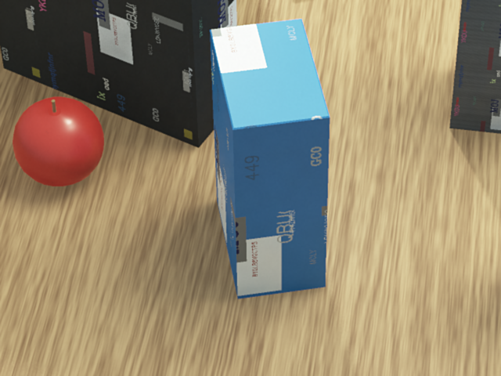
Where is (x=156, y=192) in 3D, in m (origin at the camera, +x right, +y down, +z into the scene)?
(-0.067, 0.003, 1.250)

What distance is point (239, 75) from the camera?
1.10 metres

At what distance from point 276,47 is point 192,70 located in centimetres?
12.4

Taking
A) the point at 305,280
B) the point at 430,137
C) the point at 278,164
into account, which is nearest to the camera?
the point at 278,164

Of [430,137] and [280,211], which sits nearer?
[280,211]

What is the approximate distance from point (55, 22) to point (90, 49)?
1.27 inches

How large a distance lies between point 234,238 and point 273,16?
0.29 m

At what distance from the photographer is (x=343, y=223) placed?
122.6cm

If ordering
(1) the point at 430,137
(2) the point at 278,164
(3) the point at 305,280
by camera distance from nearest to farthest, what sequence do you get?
(2) the point at 278,164
(3) the point at 305,280
(1) the point at 430,137

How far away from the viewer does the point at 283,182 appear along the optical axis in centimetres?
110.6

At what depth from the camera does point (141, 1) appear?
1.20 meters

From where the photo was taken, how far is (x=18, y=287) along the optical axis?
3.907 ft

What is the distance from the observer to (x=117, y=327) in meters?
1.17

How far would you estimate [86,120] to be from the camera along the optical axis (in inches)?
48.26

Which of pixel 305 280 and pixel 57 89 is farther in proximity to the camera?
pixel 57 89

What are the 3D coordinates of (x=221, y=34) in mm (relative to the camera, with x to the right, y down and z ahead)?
(-18, -97, 1123)

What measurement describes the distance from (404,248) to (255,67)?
18.9 centimetres

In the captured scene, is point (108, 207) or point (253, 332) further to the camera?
point (108, 207)

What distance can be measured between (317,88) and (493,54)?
0.20 meters

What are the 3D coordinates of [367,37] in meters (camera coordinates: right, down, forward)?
(0.090, -0.116, 1.359)

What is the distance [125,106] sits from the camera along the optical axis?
1291 mm

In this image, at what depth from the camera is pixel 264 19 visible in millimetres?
1375

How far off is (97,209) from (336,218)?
0.550 feet
